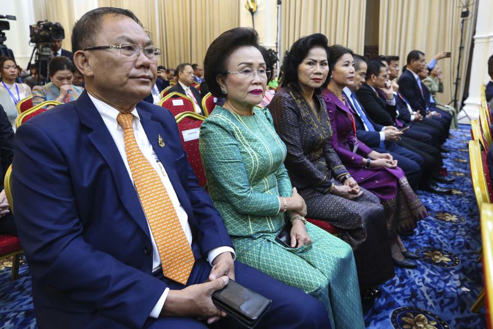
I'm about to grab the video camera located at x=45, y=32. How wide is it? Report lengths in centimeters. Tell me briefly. I'd say 22 centimetres.
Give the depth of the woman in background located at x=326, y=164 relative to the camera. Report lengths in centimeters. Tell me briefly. Roughly 238 centimetres.
